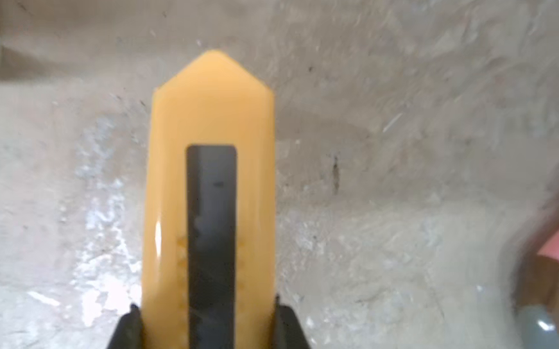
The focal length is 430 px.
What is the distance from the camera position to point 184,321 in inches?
3.08

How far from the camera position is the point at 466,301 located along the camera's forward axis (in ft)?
0.610

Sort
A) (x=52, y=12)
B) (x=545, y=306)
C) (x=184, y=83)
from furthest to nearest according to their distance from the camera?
(x=545, y=306), (x=52, y=12), (x=184, y=83)

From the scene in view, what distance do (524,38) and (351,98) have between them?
0.213 ft

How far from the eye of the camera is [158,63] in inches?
6.20

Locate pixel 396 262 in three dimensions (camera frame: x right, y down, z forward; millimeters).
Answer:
(41, 28, 181)

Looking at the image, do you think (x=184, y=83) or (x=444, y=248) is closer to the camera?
(x=184, y=83)

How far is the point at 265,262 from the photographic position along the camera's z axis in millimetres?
81

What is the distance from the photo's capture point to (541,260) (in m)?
0.177

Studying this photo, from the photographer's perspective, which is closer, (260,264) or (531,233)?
(260,264)

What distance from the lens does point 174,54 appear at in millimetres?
158

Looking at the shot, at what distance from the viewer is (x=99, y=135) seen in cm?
15.9

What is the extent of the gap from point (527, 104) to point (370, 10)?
0.212 feet

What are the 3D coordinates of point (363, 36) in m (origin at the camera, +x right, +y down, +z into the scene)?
(0.031, -0.049, 0.165)

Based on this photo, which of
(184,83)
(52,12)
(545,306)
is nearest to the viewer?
(184,83)

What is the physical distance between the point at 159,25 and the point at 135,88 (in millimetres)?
24

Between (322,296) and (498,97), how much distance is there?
9.5 cm

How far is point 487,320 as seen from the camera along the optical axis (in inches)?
7.39

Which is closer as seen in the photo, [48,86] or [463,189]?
[48,86]

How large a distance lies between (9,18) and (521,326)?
8.50 inches

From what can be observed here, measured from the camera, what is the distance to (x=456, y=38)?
0.170 meters

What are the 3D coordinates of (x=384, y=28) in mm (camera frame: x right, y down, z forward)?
(38, -52, 166)

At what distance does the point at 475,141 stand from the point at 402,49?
41 millimetres
